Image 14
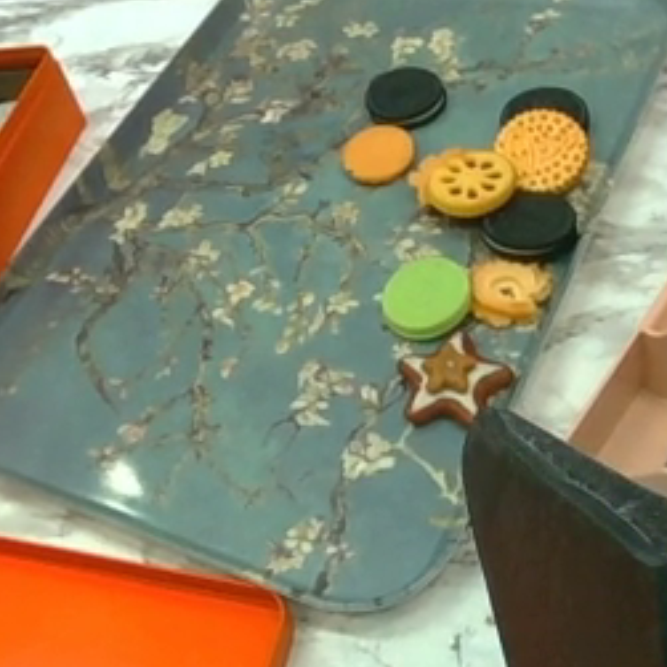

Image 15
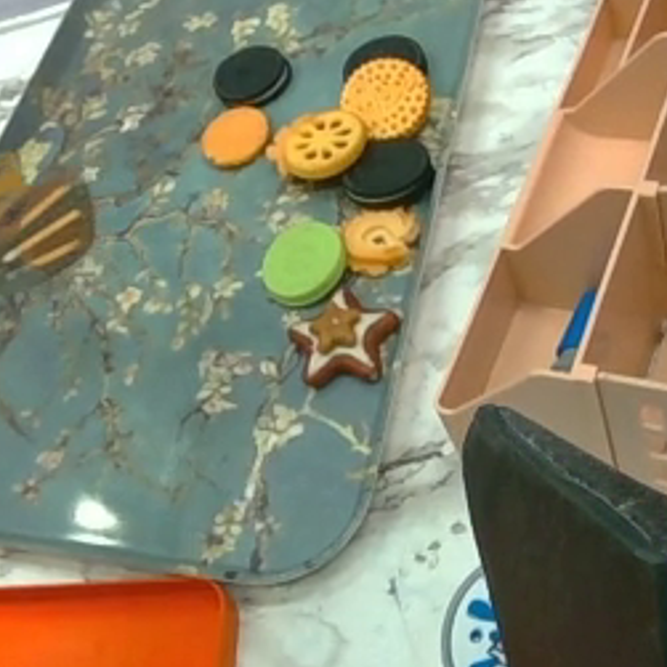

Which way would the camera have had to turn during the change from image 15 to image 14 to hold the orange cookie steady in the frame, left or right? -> Right
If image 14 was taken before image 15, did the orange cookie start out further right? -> Yes
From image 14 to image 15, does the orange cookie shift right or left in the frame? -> Left
